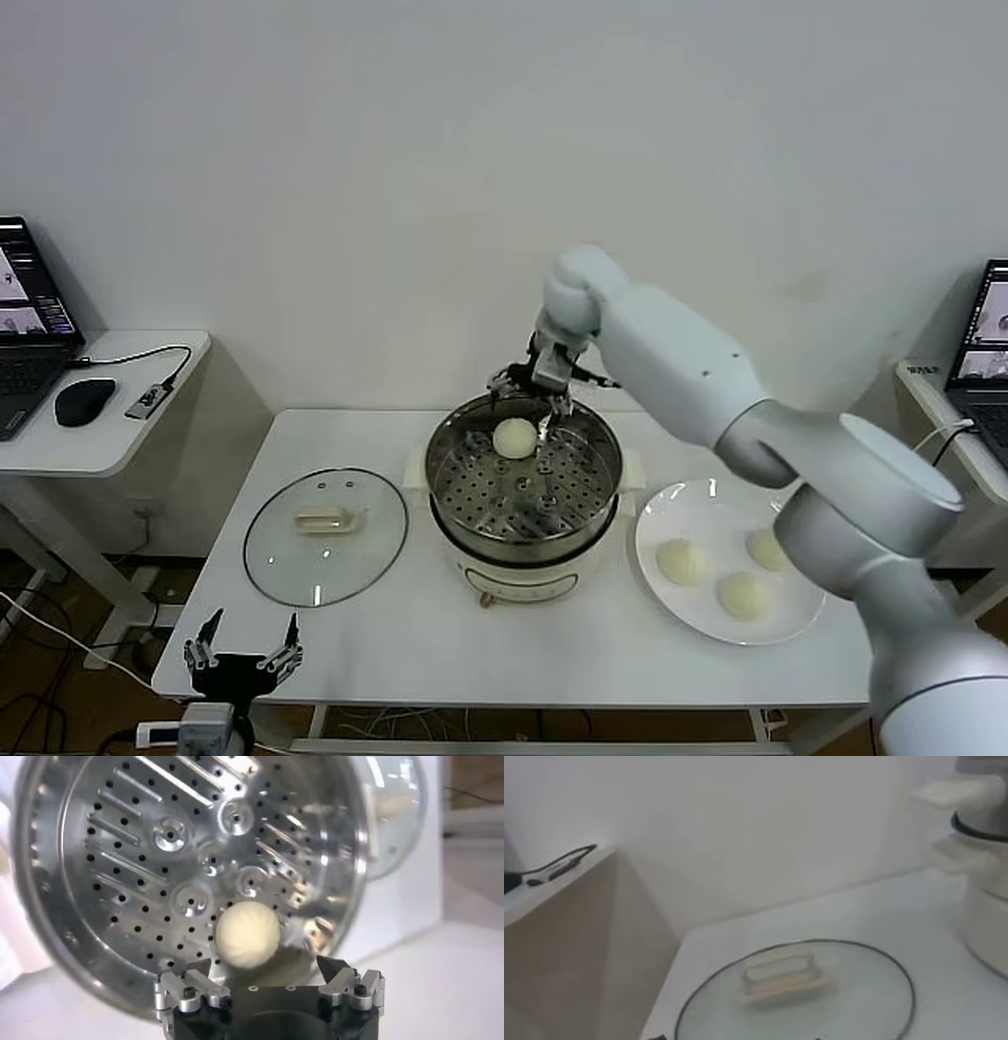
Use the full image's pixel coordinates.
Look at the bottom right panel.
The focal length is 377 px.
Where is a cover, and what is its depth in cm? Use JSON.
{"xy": [817, 1026], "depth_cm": 40.2}
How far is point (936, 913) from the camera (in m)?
0.520
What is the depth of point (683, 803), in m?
0.659
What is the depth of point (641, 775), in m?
0.644
